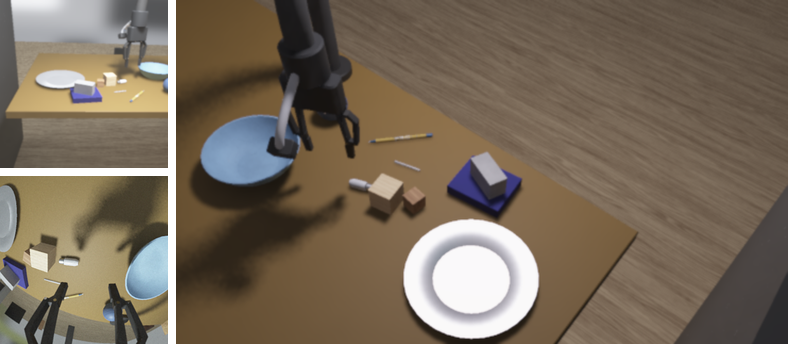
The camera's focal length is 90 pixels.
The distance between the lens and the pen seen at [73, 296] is 26.9 centimeters.
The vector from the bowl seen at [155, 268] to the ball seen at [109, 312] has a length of 18.6 centimeters.
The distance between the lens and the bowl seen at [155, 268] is 19.0 centimeters.
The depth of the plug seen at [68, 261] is 20.1 centimeters.
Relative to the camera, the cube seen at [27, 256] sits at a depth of 19.6 centimeters.
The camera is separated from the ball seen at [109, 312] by 22.6 centimeters.
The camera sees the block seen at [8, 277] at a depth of 22.2 centimeters.
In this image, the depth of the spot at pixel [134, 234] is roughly 16.7 centimeters.
